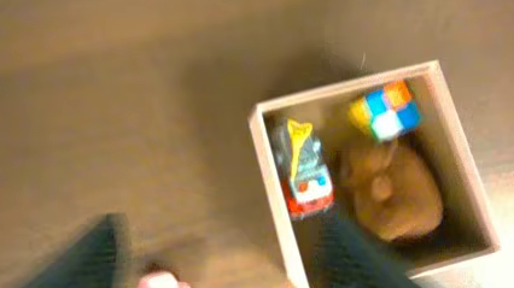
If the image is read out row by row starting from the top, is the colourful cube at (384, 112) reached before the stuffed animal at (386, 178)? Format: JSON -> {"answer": "yes"}
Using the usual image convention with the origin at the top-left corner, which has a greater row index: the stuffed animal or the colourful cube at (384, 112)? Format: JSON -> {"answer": "the stuffed animal"}
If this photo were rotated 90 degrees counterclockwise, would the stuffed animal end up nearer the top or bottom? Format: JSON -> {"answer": "top"}
